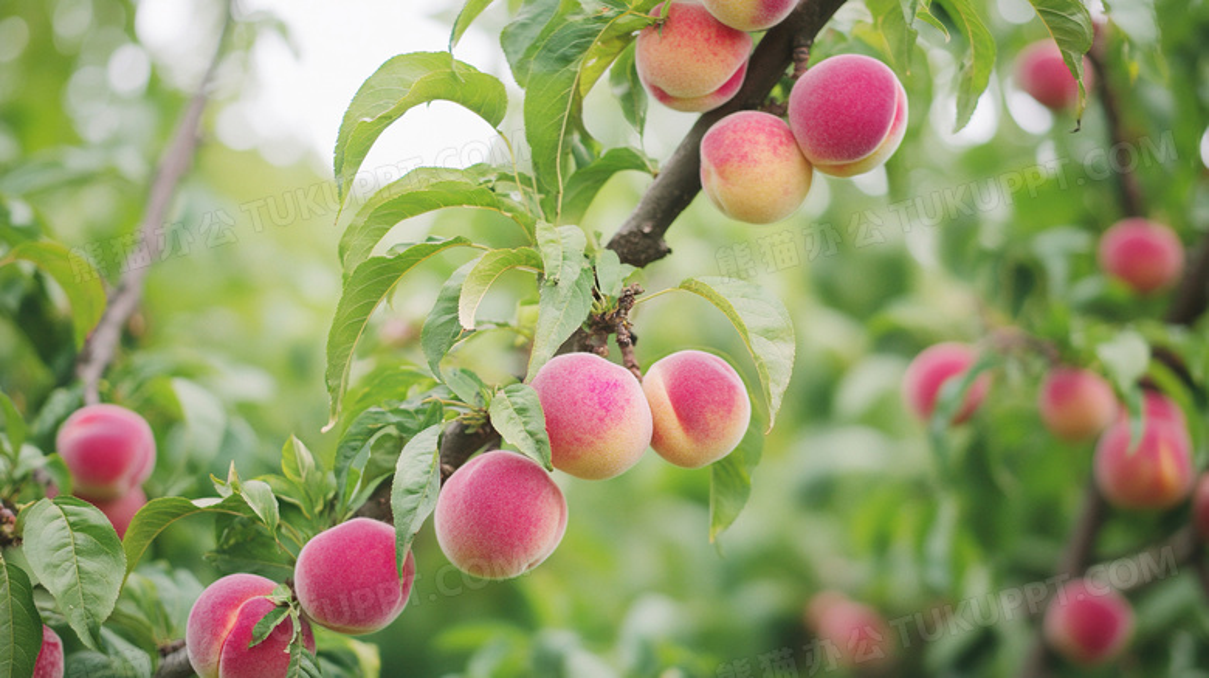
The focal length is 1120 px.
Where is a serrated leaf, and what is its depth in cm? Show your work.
Position in the image: (365, 306)
Endpoints: (327, 427), (430, 239)
Size in pixels = sqrt((430 - 327)^2 + (427 - 239)^2) = 214 px
Actual size ≈ 10.8 cm
Distance from the camera = focal length * actual size / size in pixels = 1120 * 10.8 / 214 = 56.5 cm
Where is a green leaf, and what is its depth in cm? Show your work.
Position in the image: (422, 202)
Endpoints: (344, 230), (507, 197)
Size in pixels = sqrt((507 - 344)^2 + (230 - 197)^2) = 166 px
Actual size ≈ 8.6 cm
Distance from the camera = focal length * actual size / size in pixels = 1120 * 8.6 / 166 = 58.0 cm
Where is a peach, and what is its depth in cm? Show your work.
Position in the image: (499, 515)
Endpoints: (437, 542), (561, 491)
Size in pixels = sqrt((561 - 437)^2 + (542 - 491)^2) = 134 px
Actual size ≈ 6.8 cm
Distance from the camera = focal length * actual size / size in pixels = 1120 * 6.8 / 134 = 56.8 cm
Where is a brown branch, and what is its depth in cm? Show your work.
Position in the image: (148, 238)
Endpoints: (86, 399), (228, 8)
Size in pixels = sqrt((228 - 86)^2 + (399 - 8)^2) = 416 px
Actual size ≈ 36.7 cm
Distance from the camera = focal length * actual size / size in pixels = 1120 * 36.7 / 416 = 98.8 cm
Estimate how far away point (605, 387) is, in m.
0.559
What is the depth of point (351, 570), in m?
0.575
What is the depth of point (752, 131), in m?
0.613
